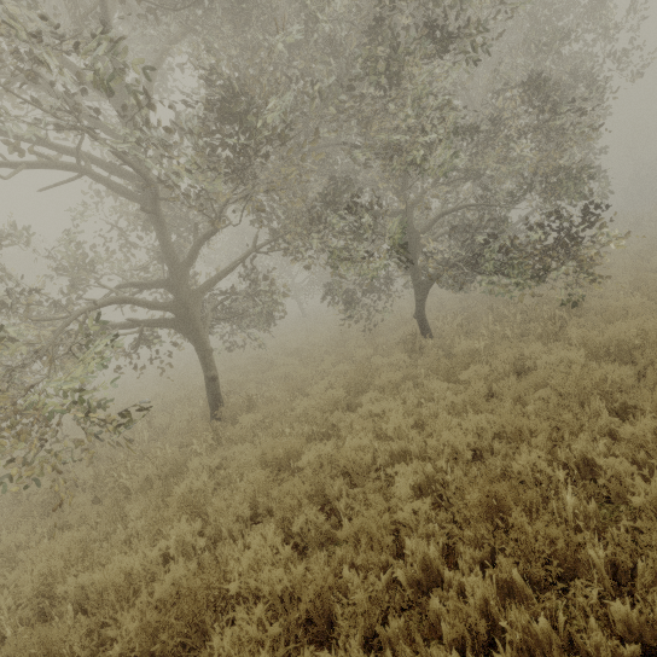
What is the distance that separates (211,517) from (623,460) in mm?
4636

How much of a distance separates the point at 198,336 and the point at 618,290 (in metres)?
11.9

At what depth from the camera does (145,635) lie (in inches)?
139

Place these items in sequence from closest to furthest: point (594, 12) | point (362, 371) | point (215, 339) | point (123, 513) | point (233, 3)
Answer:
1. point (123, 513)
2. point (233, 3)
3. point (362, 371)
4. point (594, 12)
5. point (215, 339)

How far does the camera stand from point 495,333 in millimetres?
9316

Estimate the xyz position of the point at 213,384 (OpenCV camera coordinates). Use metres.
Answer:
(-2.76, 1.34, 9.43)

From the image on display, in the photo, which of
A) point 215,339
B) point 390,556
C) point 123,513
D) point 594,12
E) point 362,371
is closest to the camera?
point 390,556

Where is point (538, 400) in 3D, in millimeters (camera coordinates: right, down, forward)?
(2988, 1017, 5470)

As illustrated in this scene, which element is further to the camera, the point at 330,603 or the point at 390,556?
the point at 390,556

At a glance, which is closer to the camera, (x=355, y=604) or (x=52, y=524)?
(x=355, y=604)

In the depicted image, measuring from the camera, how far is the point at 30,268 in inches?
1280

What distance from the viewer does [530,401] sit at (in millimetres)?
5839

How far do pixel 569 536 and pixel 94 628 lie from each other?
4459 mm

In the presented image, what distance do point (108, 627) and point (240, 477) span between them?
2572 millimetres

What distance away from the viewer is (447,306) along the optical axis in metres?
16.2

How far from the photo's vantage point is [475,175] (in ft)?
34.1

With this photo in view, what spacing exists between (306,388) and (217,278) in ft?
12.5

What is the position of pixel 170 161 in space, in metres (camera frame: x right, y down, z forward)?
(-4.02, -4.29, 9.83)

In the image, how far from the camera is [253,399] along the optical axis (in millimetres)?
9782

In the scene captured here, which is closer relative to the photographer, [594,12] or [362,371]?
[362,371]

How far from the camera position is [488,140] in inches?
368

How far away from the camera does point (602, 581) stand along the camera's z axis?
3077 millimetres

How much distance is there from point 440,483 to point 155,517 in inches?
160
